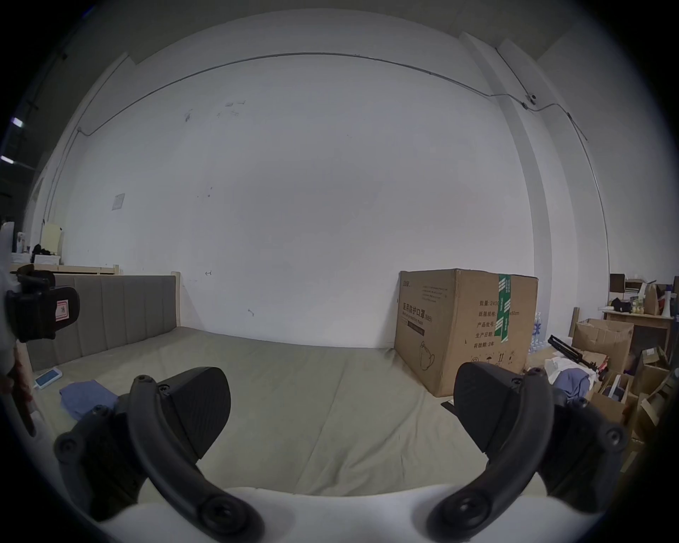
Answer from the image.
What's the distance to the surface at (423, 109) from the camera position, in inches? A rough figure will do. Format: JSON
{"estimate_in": 50}
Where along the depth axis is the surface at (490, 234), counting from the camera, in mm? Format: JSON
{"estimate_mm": 1284}
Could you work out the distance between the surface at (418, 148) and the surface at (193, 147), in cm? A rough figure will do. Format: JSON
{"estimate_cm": 181}
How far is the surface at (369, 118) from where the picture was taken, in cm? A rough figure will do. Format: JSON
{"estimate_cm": 125}
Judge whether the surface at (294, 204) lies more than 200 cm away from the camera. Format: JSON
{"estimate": false}
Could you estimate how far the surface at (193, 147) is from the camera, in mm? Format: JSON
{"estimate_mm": 1158}
